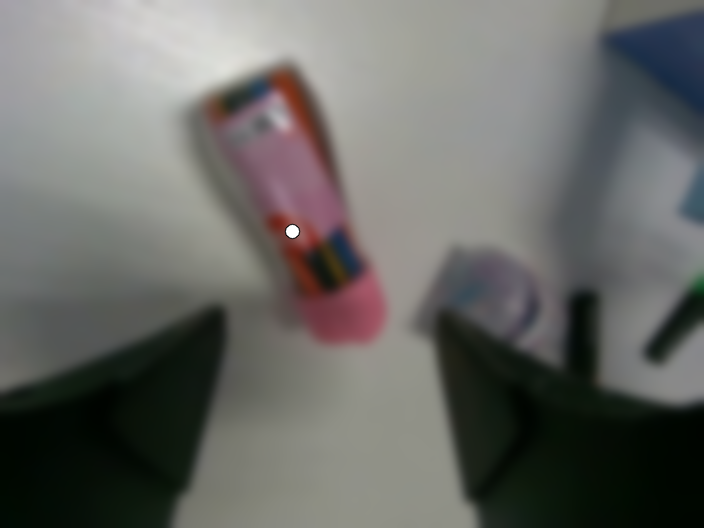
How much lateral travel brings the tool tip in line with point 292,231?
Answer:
16 mm left.
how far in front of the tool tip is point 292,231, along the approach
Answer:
42 mm.
